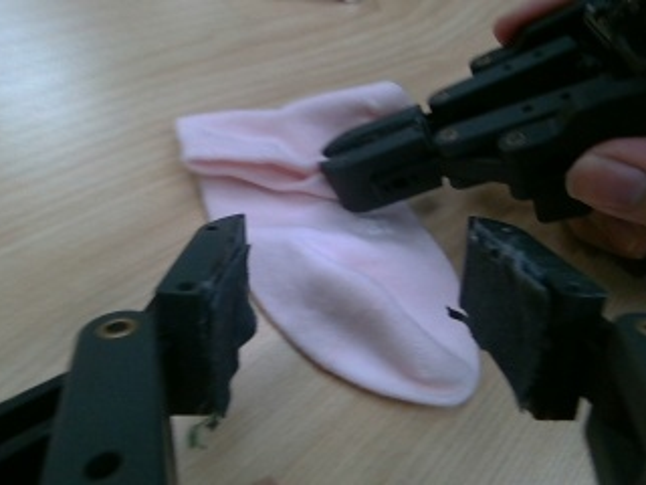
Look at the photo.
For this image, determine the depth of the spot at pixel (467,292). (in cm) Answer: about 10.1 cm
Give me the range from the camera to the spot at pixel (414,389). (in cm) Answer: about 14.0 cm
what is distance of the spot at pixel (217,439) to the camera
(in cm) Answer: about 11.8 cm
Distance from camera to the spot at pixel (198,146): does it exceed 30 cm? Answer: no
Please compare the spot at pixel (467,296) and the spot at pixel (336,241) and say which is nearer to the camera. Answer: the spot at pixel (467,296)
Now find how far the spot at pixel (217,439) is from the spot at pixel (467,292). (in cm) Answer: about 7.7 cm
